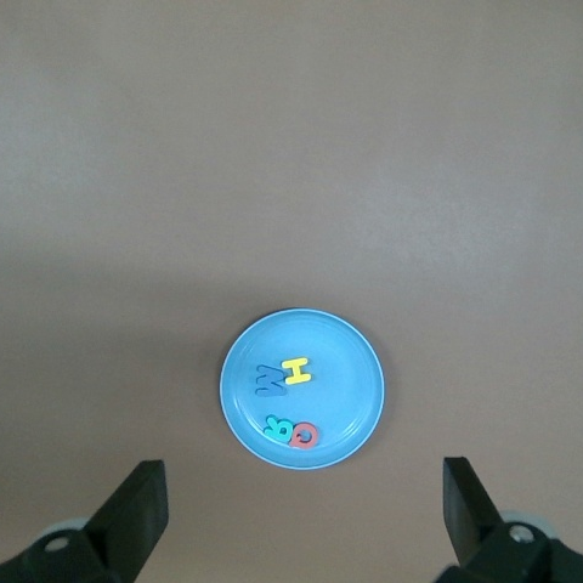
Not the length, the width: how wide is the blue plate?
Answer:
0.196 m
